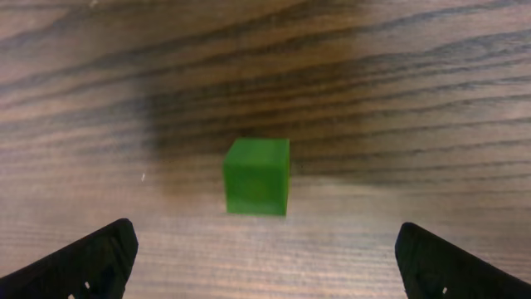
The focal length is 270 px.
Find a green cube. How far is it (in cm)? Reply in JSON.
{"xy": [257, 159], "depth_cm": 11.2}
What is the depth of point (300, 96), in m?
0.121
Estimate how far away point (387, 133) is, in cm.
12.3
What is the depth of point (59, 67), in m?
0.131
